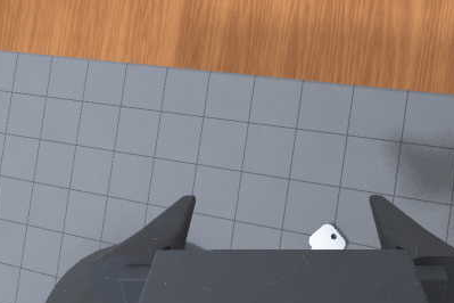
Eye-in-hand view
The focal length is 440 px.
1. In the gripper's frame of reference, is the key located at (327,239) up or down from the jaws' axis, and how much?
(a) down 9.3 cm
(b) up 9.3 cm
a
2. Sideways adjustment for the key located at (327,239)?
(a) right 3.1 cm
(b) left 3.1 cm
a
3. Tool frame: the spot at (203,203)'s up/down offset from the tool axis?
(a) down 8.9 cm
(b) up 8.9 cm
a
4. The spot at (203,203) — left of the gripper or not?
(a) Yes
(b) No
a
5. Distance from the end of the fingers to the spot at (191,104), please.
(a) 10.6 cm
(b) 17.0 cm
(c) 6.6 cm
b
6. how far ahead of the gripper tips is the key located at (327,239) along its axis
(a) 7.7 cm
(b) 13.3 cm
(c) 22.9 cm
a
